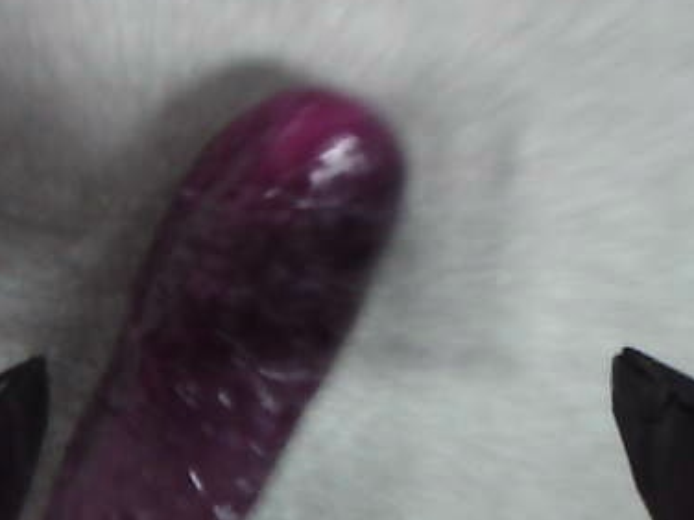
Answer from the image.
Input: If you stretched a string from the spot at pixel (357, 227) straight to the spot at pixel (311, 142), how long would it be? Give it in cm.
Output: 1.7 cm
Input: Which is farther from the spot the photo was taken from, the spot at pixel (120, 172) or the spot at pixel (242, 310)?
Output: the spot at pixel (120, 172)
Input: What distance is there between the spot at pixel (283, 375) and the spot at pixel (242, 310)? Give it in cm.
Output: 1.4 cm
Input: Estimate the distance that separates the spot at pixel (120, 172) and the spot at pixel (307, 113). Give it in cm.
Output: 4.8 cm
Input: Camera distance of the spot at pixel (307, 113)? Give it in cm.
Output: 14.6 cm
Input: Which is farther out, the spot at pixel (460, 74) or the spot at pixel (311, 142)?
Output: the spot at pixel (460, 74)
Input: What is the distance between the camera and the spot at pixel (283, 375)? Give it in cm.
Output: 14.9 cm
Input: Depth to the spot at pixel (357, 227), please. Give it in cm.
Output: 14.8 cm
